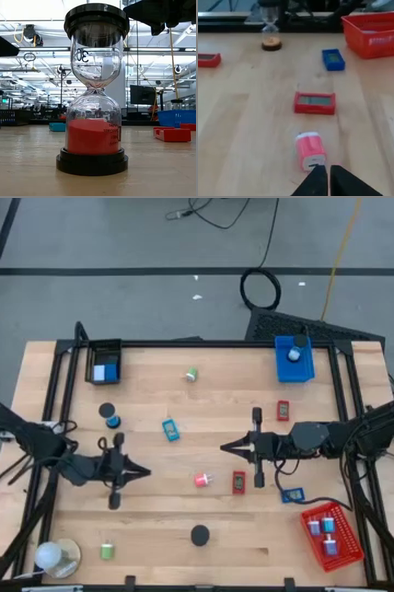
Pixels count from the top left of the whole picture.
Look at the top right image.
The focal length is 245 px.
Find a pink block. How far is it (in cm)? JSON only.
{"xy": [310, 151], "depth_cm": 26.5}
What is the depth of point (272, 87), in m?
0.42
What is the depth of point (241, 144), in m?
0.31
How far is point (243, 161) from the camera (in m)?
0.29
